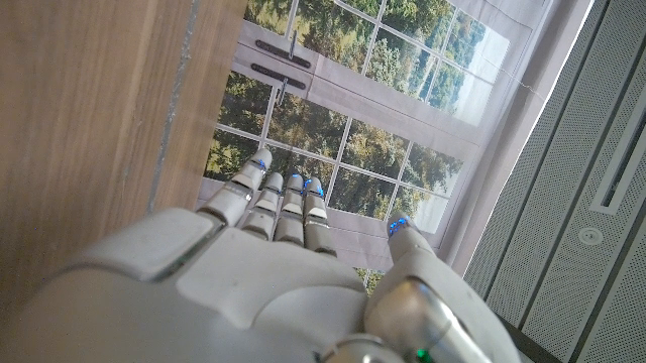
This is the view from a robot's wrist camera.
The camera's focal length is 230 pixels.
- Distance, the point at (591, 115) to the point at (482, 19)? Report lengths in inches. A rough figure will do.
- About 37 in apart.
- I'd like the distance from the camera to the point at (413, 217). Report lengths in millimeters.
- About 704 mm from the camera.
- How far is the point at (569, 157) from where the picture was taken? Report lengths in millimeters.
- Roughly 1105 mm.
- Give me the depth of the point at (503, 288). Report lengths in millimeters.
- The depth is 1242 mm.
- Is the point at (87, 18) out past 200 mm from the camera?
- no
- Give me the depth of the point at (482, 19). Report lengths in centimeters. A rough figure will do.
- That's 61 cm.
